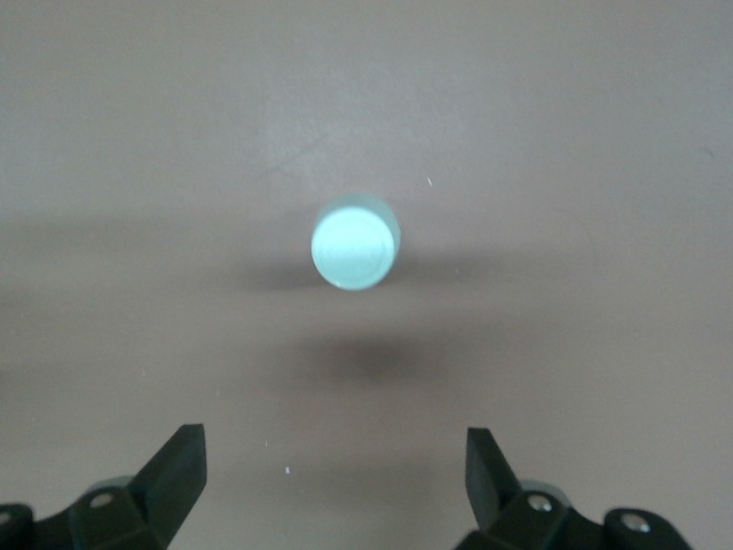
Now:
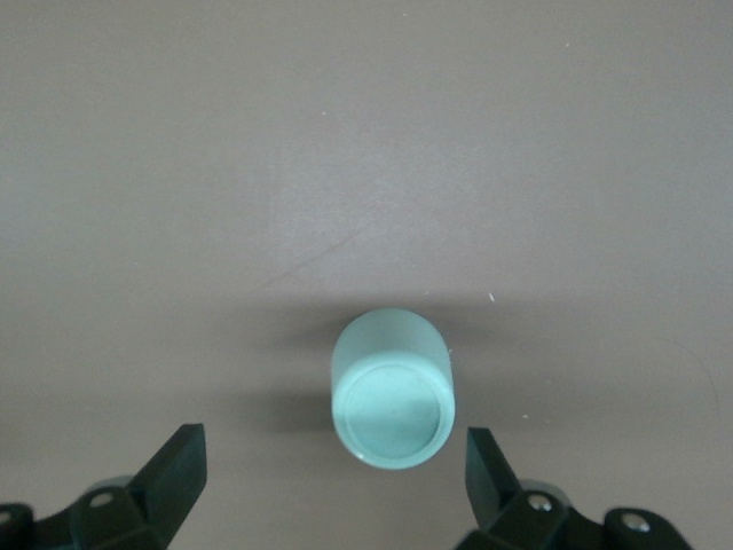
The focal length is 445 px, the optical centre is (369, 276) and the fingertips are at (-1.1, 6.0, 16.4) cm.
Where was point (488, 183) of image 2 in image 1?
[425, 93]
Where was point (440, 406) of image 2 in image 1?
[384, 245]
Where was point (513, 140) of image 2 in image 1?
[445, 57]
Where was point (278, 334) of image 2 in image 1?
[269, 216]
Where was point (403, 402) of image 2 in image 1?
[360, 243]
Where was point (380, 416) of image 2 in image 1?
[343, 250]
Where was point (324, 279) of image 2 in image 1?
[303, 172]
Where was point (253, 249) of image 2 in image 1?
[247, 150]
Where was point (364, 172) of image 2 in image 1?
[329, 86]
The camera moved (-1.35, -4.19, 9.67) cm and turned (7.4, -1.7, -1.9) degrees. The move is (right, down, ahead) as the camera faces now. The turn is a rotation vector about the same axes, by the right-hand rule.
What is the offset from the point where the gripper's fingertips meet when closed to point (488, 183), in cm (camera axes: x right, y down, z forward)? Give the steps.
In image 1: (425, 93)
Lens distortion: small
With the camera's turn undone = (425, 93) rotated by (-7.4, 1.7, 1.9) degrees = (441, 159)
Shift in x = 441 - 488 = -47 px
Pixels from centre = 441 - 369 = 72 px
Depth = (focal length × move right - pixels from centre × move ahead) / shift = (445 × (-1.35) - 72 × 9.67) / (-47) = (-600.75 - 696.24) / (-47) = -1296.99 / (-47) = 27.6 cm
Right of the camera = (x - centre x) × depth / focal length = (488 - 369) × 27.6 / 445 = 7.4 cm
Down from the camera = (y - centre y) × depth / focal length = (183 - 276) × 27.6 / 445 = -5.8 cm
From the fingertips = (right, down, depth) - fingertips = (7.4, -5.8, 27.6) - (-1.1, 6.0, 16.4) = (8.5, -11.8, 11.2) cm
Between the fingers? no
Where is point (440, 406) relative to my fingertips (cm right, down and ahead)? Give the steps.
In image 1: (384, 245)
Lens distortion: small
With the camera's turn undone = (384, 245) rotated by (-7.4, 1.7, 1.9) degrees = (397, 303)
Shift in y = 303 - 406 = -103 px
Pixels from centre = 303 - 276 = 27 px
Depth = (focal length × move down - pixels from centre × move ahead) / shift = (445 × (-4.19) - 27 × 9.67) / (-103) = (-1864.55 - 261.09) / (-103) = -2125.64 / (-103) = 20.6 cm
Right of the camera = (x - centre x) × depth / focal length = (440 - 369) × 20.6 / 445 = 3.3 cm
Down from the camera = (y - centre y) × depth / focal length = (406 - 276) × 20.6 / 445 = 6.0 cm
From the fingertips = (right, down, depth) - fingertips = (3.3, 6.0, 20.6) - (-1.1, 6.0, 16.4) = (4.4, 0.0, 4.2) cm
Between the fingers? no
